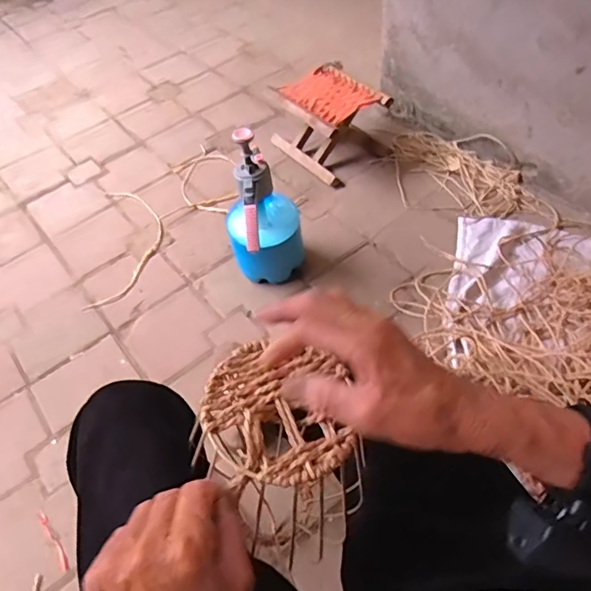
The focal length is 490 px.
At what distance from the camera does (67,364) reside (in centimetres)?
106.9

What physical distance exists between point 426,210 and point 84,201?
96.4 centimetres

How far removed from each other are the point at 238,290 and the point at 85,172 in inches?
28.80

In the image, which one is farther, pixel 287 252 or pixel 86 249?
pixel 86 249

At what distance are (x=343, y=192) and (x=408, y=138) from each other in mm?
323

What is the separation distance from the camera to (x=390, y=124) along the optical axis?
155.8cm

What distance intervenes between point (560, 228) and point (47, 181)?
1470 mm

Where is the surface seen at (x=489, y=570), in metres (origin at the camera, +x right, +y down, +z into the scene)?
(0.140, 0.199, 0.357)

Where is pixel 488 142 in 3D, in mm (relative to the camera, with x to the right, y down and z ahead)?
(526, -418, 1348)

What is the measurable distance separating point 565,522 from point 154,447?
0.293 m

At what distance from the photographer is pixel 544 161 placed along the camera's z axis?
1255mm

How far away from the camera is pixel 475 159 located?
1.392 metres

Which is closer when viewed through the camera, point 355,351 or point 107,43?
point 355,351

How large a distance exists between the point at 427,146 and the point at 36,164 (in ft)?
4.034

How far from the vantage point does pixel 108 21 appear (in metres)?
2.179

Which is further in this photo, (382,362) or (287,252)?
(287,252)

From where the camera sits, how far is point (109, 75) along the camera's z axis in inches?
74.63

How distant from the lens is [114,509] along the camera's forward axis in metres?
0.378

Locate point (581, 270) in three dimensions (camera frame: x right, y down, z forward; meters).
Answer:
(0.628, -0.054, 1.085)

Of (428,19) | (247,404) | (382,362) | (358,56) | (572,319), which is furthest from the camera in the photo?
(358,56)

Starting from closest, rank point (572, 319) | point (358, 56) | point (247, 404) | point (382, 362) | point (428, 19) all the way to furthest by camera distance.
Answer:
point (382, 362), point (247, 404), point (572, 319), point (428, 19), point (358, 56)

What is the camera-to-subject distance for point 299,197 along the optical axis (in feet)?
4.514

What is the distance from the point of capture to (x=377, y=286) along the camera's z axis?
1.142 m
